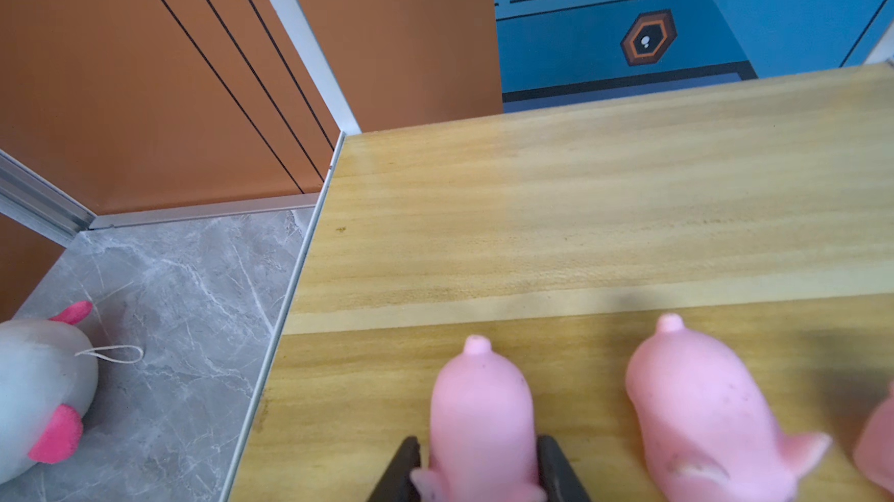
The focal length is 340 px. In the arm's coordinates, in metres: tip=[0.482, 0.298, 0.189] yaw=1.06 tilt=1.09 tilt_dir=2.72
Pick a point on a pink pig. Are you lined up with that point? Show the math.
Pink pig: pixel (480, 400)
Going straight down, the gripper lands at: (481, 455)
Gap right in the picture ≈ 0.003 m
Gap up in the picture ≈ 0.010 m
Picture right, in the arm's axes = (cos(yaw), sin(yaw)) = (cos(1.06), sin(1.06)) = (0.489, 0.872)
Picture up, in the arm's axes = (-sin(yaw), cos(yaw)) = (-0.872, 0.489)
Move = gap right · picture right + gap up · picture up = 0.003 · (0.489, 0.872) + 0.010 · (-0.872, 0.489) = (-0.007, 0.008) m
Target = tip + move = (0.482, 0.298) + (-0.007, 0.008) = (0.475, 0.306) m
Length of the move = √((-0.007)² + 0.008²) = 0.011 m
Lined up (within 0.02 m)? 0.011 < 0.02, so yes
